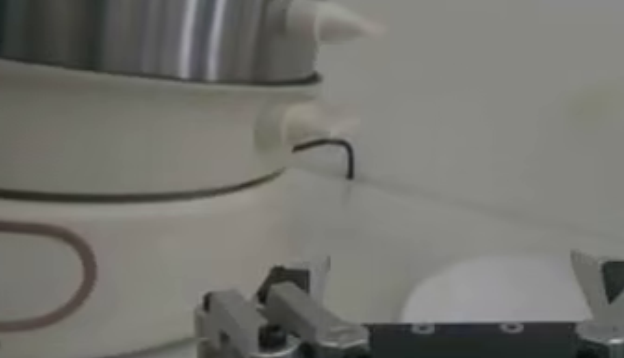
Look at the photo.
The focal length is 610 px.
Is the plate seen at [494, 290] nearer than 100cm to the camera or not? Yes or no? yes
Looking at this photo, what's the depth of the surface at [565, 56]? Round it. Somewhere near 64cm.
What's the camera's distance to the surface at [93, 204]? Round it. About 31cm.
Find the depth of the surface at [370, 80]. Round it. I'd estimate 72cm.
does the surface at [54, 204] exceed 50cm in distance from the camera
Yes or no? no
